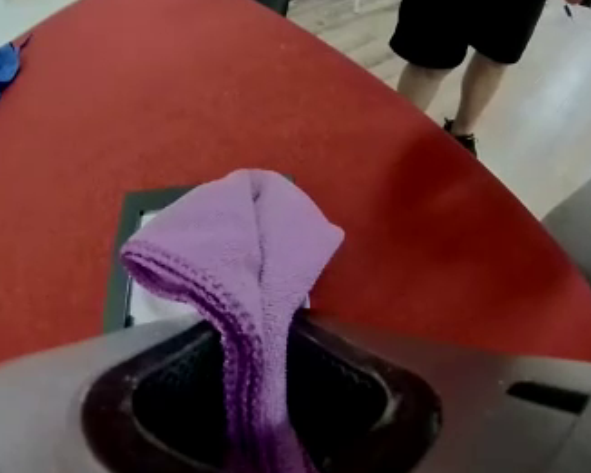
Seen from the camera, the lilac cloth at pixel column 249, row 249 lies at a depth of 10.6cm.
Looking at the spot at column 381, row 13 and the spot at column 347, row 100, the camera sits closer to the spot at column 347, row 100.
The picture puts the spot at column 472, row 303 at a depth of 14.6cm.
